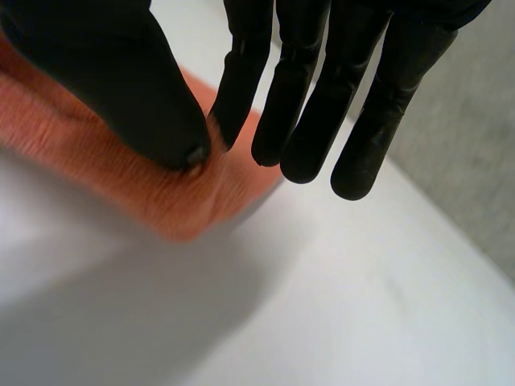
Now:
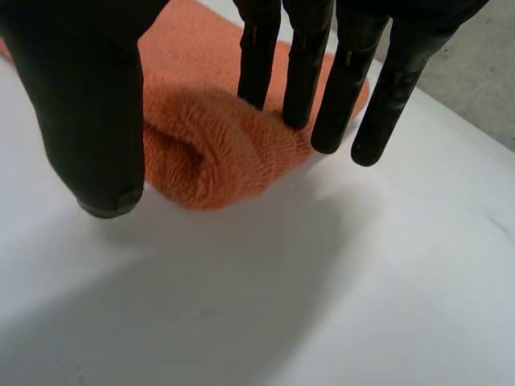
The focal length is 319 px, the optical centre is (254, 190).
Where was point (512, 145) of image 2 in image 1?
[427, 193]
